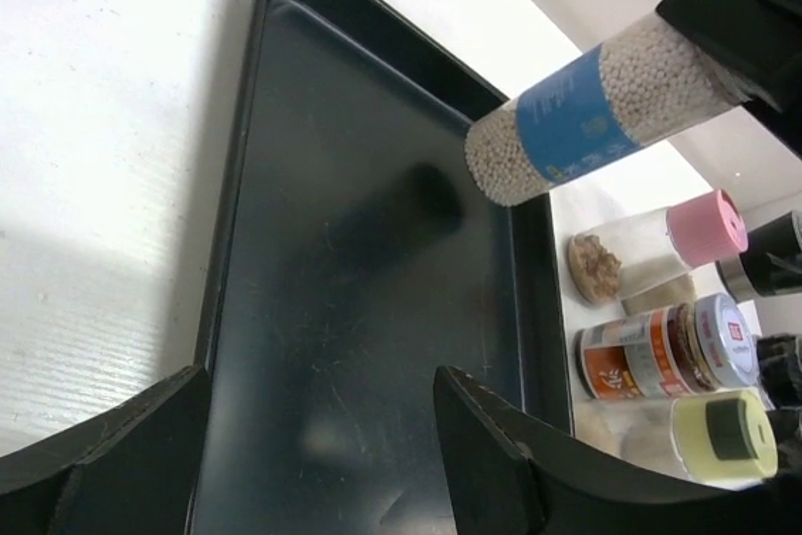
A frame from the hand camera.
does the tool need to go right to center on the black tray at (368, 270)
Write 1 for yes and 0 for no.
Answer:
1
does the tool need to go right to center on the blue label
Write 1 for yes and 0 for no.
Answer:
1
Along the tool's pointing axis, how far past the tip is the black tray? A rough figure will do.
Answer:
roughly 12 centimetres
